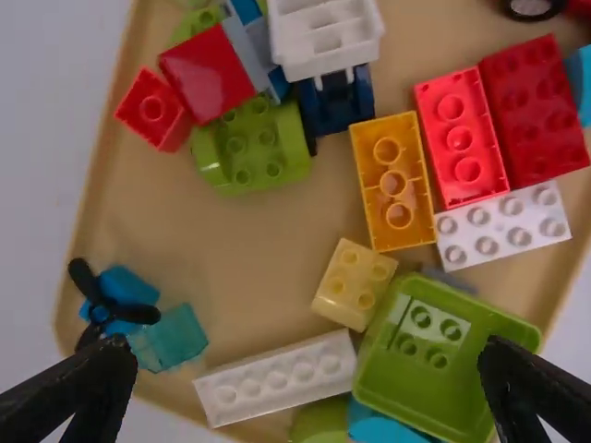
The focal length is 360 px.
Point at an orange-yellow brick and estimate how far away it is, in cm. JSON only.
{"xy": [386, 143], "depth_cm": 18.1}
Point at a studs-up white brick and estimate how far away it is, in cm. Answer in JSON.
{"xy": [522, 221], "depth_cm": 18.4}
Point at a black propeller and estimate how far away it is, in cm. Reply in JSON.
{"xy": [140, 314], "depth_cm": 20.0}
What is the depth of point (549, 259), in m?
0.191
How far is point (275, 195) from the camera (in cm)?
20.9
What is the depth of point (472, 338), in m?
0.180
